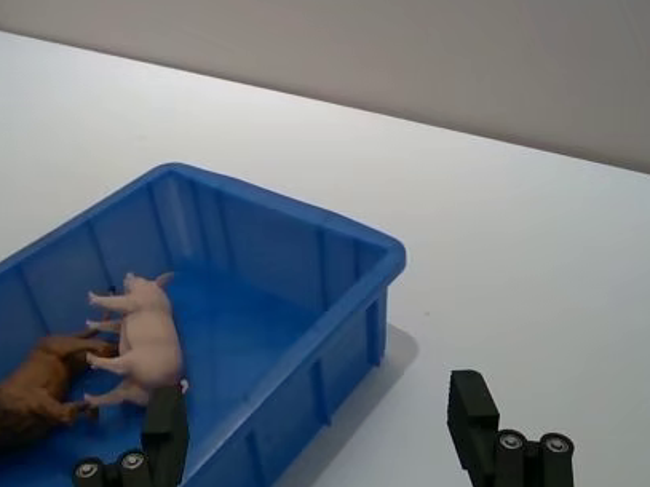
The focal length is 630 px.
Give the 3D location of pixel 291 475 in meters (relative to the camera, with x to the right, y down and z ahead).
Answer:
(-0.016, 0.110, 0.298)

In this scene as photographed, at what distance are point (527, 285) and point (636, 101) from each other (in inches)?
7.22

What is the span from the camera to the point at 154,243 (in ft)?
1.314

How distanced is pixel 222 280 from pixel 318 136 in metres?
0.208

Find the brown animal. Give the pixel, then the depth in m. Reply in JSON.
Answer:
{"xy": [16, 404], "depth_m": 0.299}

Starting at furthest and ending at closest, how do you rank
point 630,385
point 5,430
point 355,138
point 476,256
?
1. point 355,138
2. point 476,256
3. point 630,385
4. point 5,430

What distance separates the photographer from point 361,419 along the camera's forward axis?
0.322 metres

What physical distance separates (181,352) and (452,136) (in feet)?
1.050

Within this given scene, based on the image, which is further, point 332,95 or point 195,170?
point 332,95

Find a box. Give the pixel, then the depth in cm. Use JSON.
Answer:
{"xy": [286, 211], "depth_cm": 35.3}

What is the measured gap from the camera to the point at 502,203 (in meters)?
0.465

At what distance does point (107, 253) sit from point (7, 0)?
67.7 cm

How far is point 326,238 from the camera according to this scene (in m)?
0.343

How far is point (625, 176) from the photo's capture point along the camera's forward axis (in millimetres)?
483

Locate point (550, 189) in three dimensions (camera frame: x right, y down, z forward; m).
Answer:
(0.168, -0.041, 0.476)

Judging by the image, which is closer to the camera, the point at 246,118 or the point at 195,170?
the point at 195,170

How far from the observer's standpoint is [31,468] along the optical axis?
0.303 meters

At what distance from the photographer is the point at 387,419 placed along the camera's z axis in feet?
1.054

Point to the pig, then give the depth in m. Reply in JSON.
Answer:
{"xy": [150, 339], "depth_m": 0.331}

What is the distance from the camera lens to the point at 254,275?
39.6 cm
